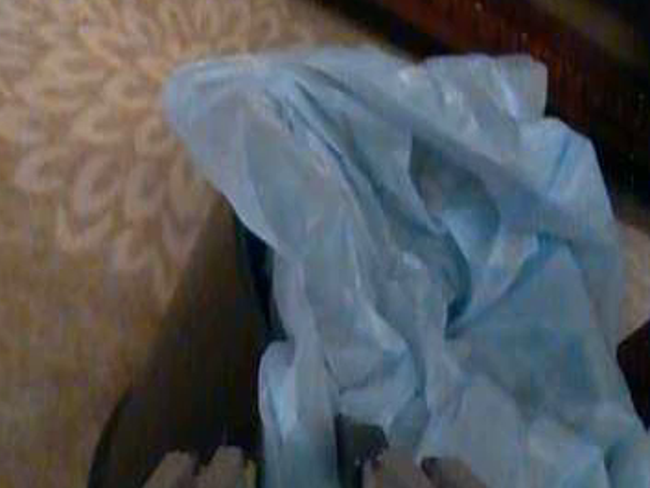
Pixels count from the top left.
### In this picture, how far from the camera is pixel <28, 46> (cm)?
Around 56.1 centimeters

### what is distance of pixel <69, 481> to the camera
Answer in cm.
Around 41.4 centimeters

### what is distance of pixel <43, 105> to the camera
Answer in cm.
Around 54.0 centimeters

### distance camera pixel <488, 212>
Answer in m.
Around 0.313 meters

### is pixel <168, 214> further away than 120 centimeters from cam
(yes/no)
No

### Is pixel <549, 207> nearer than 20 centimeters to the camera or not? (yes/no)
No

